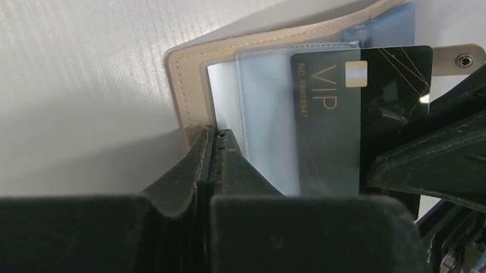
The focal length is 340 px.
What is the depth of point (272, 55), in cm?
14.0
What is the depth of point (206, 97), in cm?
14.3
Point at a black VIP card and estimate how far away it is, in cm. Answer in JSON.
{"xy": [354, 107], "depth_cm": 13.9}
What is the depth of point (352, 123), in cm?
14.1
